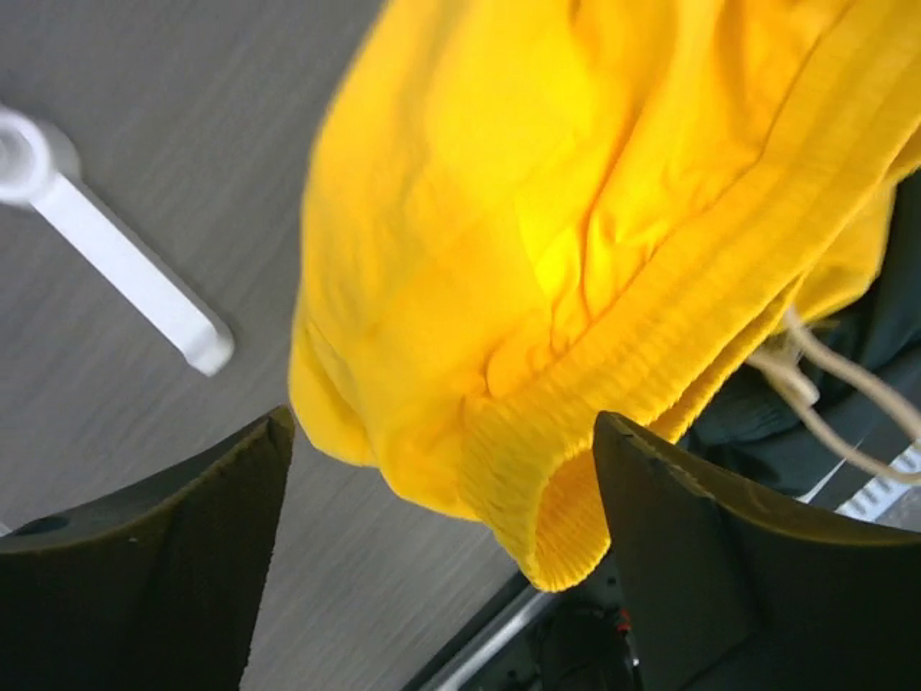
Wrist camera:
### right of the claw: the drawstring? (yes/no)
yes

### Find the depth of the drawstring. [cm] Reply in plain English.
25.1cm, roughly.

